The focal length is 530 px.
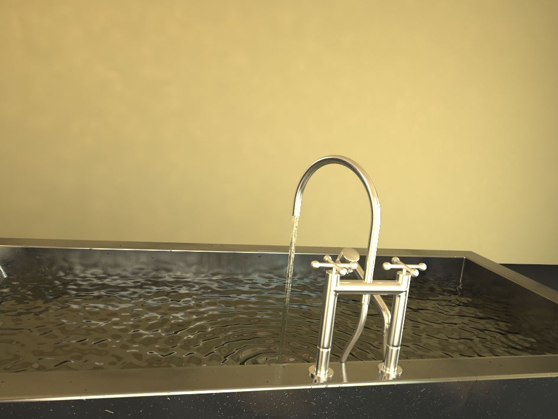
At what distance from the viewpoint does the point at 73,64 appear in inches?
153

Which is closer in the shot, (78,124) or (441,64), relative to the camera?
(78,124)

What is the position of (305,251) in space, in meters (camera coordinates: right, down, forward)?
(0.10, 0.17, 2.09)

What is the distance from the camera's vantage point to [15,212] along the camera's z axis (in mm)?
3999

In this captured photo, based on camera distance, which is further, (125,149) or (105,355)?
(125,149)

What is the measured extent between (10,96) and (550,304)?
3714mm

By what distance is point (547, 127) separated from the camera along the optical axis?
5.08 m

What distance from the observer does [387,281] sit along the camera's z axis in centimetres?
112

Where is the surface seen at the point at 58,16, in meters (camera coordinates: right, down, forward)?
(-1.61, -1.41, 3.80)

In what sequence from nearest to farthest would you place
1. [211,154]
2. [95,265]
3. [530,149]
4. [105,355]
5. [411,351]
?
[105,355] < [411,351] < [95,265] < [211,154] < [530,149]

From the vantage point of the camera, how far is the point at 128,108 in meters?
4.05

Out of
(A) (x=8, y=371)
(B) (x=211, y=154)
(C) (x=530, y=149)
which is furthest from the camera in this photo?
(C) (x=530, y=149)

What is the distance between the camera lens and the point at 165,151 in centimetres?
420

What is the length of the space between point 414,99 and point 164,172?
2.28 meters

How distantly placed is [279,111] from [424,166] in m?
1.47

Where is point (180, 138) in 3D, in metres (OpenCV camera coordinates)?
(-0.79, -0.57, 4.20)

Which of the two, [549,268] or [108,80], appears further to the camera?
[549,268]

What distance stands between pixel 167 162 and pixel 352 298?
264cm

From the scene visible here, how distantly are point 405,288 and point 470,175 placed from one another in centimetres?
417

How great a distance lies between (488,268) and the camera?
213cm

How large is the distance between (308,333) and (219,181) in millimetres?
2878

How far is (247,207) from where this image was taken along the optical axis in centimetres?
447

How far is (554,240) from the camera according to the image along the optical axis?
5.38 metres
